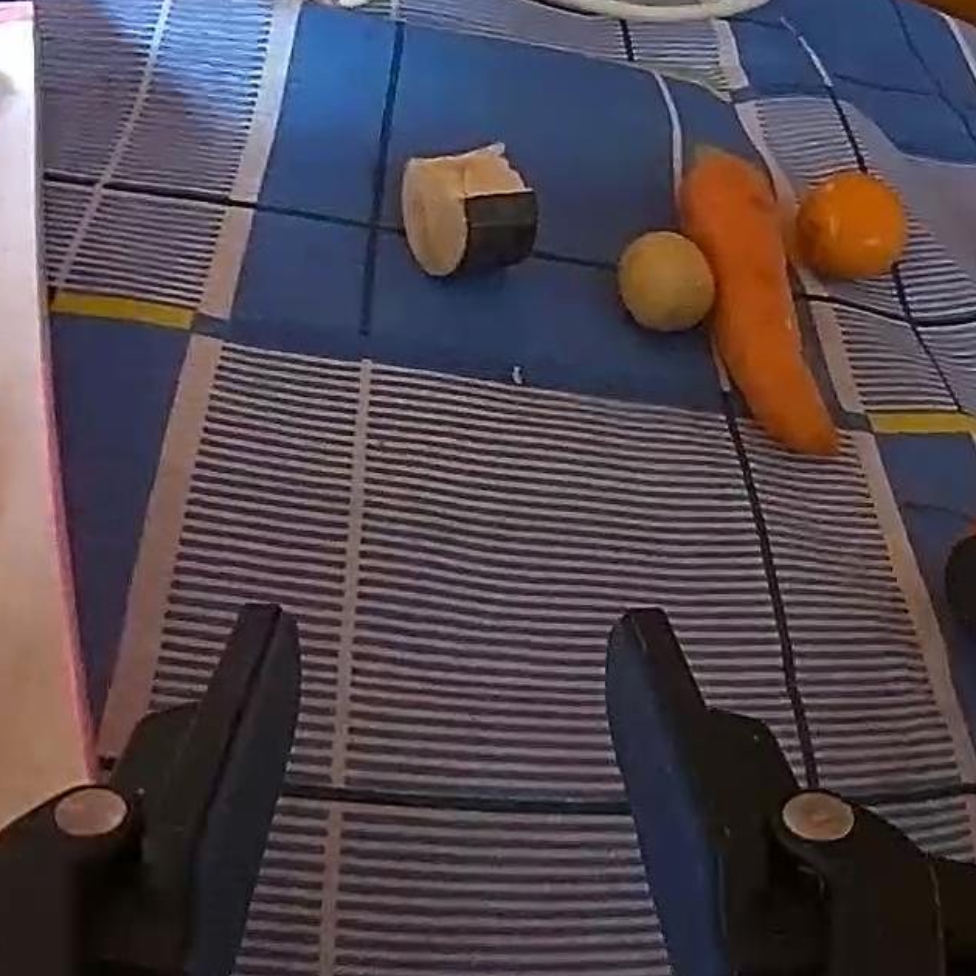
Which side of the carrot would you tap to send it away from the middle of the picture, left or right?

Left

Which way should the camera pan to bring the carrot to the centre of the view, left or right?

Right

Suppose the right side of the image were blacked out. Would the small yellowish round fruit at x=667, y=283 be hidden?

Yes

